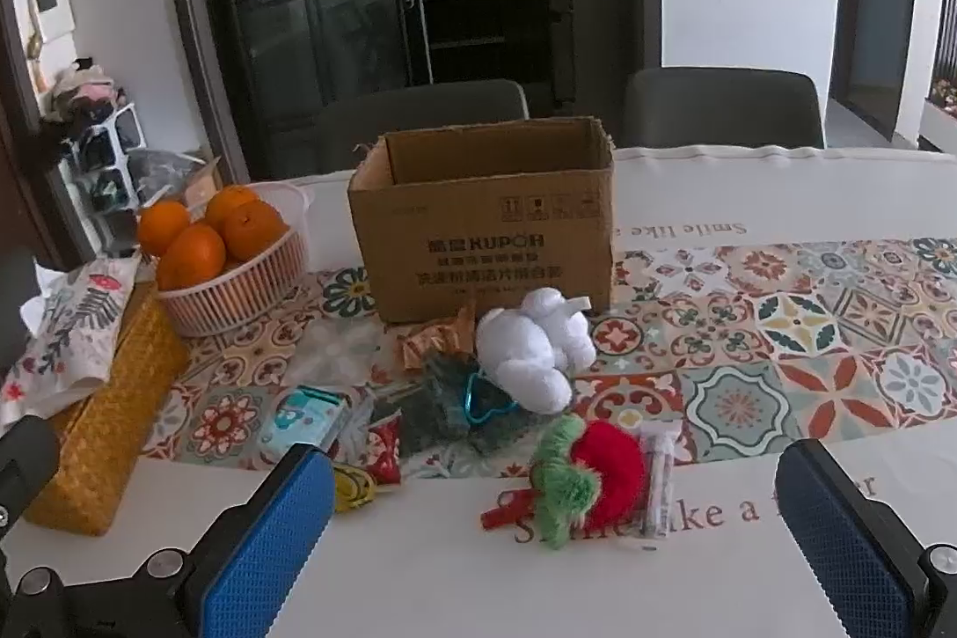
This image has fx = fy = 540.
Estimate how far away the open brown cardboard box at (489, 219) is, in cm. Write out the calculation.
True size: about 22.8 cm
Opposite edges: (355, 230), (612, 210)
Apparent size = sqrt((612 - 355)^2 + (230 - 210)^2) = 258 px
Distance = focal length * true size / apparent size = 540 * 22.8 / 258 = 47.7 cm
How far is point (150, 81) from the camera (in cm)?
144.2
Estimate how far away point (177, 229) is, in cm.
57.2
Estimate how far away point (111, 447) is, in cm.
35.3
